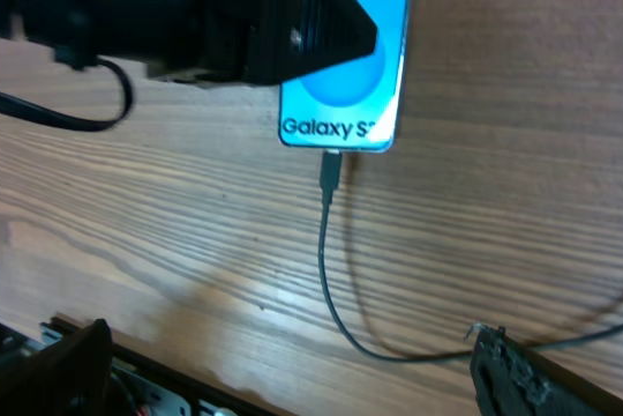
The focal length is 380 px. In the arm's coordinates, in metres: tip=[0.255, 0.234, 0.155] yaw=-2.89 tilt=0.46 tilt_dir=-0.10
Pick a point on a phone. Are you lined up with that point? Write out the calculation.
Phone: pixel (338, 102)
Going straight down, the gripper lands at: (403, 198)
Offset right in the picture: about -0.042 m
Offset up in the picture: about 0.059 m
Picture right, in the arm's axes = (cos(yaw), sin(yaw)) = (cos(-2.89), sin(-2.89)) = (-0.969, -0.249)
Picture up, in the arm's axes = (-sin(yaw), cos(yaw)) = (0.249, -0.969)
Move = offset right * picture right + offset up * picture up = -0.042 * (-0.969, -0.249) + 0.059 * (0.249, -0.969) = (0.055, -0.047) m
Goal = tip + move = (0.255, 0.234) + (0.055, -0.047) = (0.310, 0.187) m
Distance to move = sqrt(0.055^2 + (-0.047)^2) = 0.072 m
Lined up (within 0.02 m)? 0.072 >= 0.02, so no
